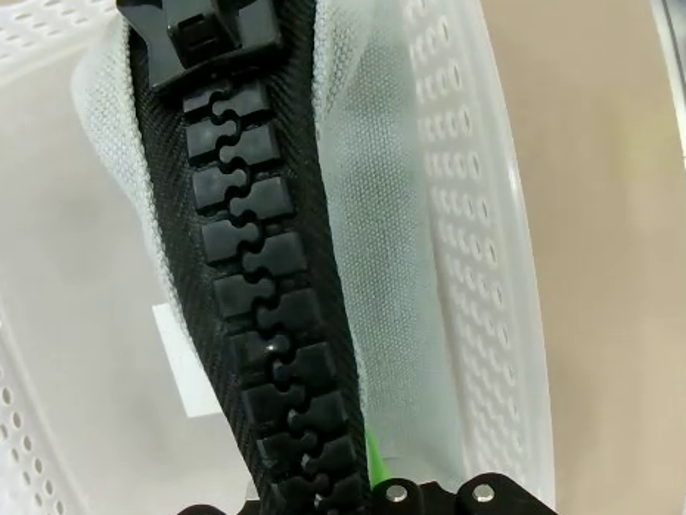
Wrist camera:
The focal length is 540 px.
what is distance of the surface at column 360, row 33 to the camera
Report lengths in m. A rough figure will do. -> 0.09 meters
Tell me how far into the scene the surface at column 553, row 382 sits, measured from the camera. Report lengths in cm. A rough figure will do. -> 22 centimeters
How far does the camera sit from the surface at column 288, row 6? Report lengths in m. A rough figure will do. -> 0.08 meters
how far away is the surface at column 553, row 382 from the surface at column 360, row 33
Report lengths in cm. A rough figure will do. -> 18 centimeters
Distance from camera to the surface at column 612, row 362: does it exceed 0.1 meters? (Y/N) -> Y
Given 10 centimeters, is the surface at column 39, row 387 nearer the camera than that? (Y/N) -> N
